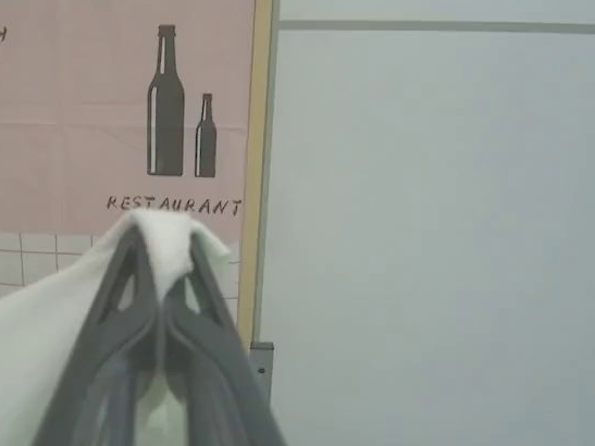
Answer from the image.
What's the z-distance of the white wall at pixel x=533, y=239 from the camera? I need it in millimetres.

I'd say 855 millimetres.

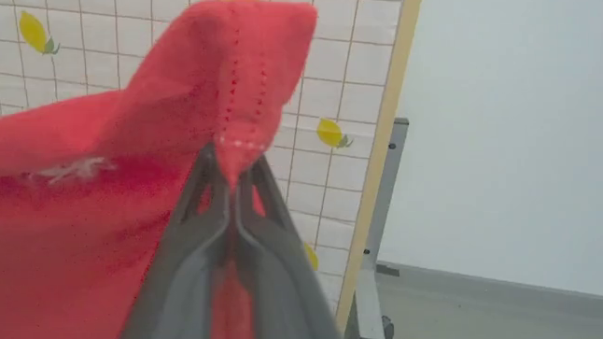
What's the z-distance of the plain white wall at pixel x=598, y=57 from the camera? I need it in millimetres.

I'd say 646 millimetres.

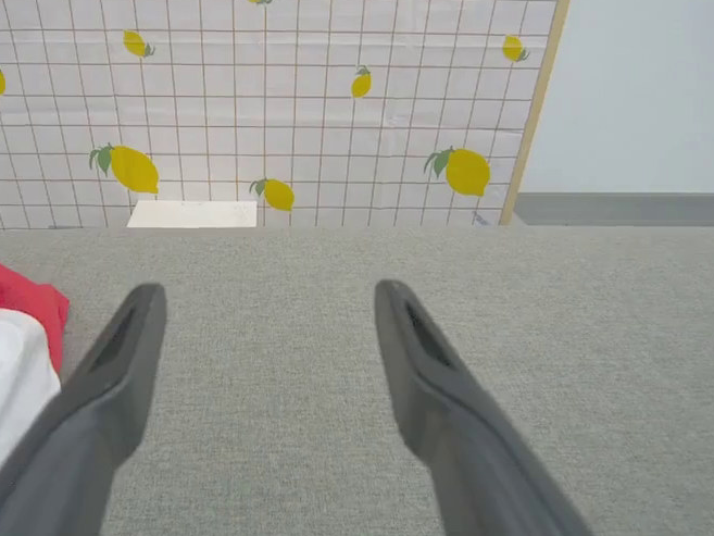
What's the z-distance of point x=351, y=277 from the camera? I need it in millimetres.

I'd say 368 millimetres.

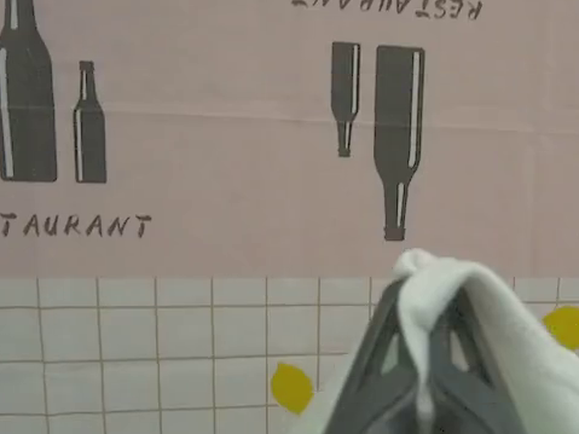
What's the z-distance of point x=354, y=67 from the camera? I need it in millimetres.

I'd say 498 millimetres.

